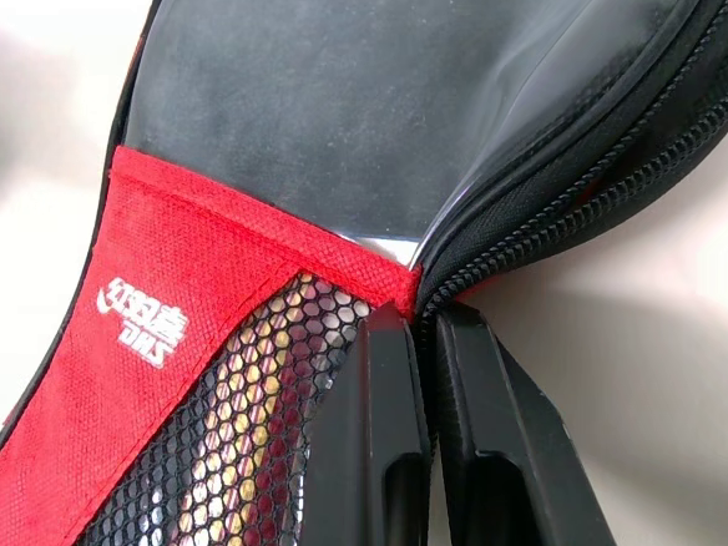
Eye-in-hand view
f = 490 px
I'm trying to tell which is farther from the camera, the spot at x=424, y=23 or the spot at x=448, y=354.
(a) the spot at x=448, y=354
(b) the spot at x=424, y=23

b

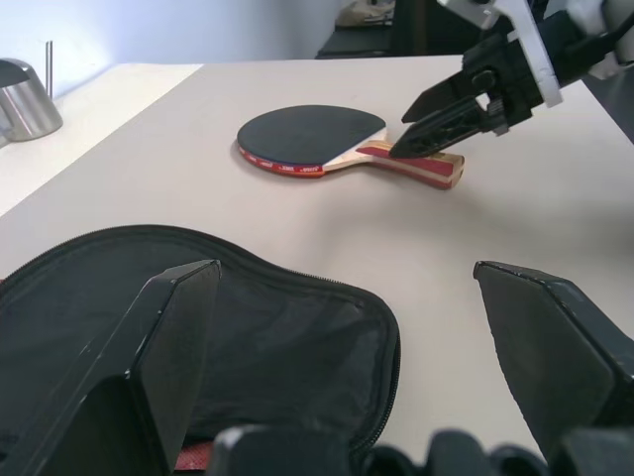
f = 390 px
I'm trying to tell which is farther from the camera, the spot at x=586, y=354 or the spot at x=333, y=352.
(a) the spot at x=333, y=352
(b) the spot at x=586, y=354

a

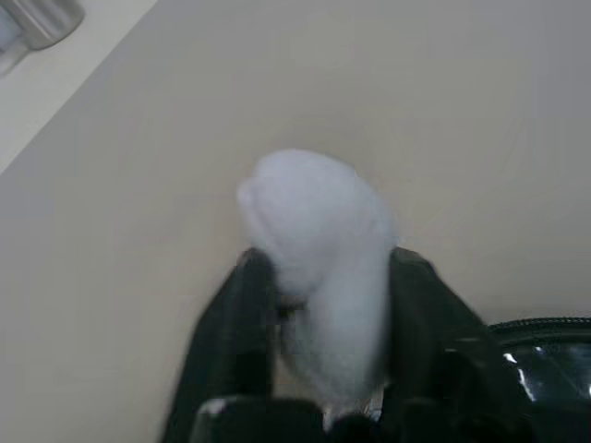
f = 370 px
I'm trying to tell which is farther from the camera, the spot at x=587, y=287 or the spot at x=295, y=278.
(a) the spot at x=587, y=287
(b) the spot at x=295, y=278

a

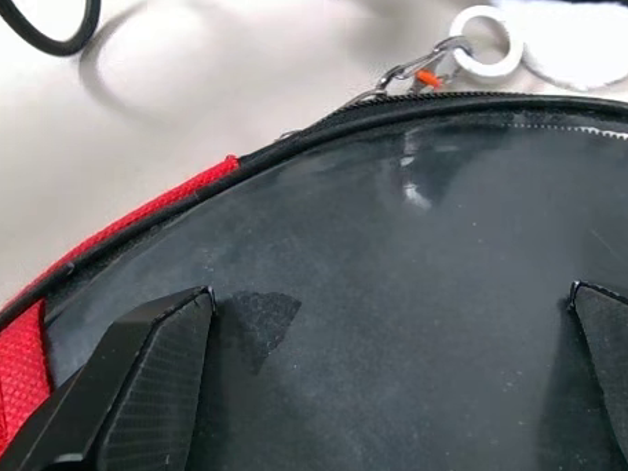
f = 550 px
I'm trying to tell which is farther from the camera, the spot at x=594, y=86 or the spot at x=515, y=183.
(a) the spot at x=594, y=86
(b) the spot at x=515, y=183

a

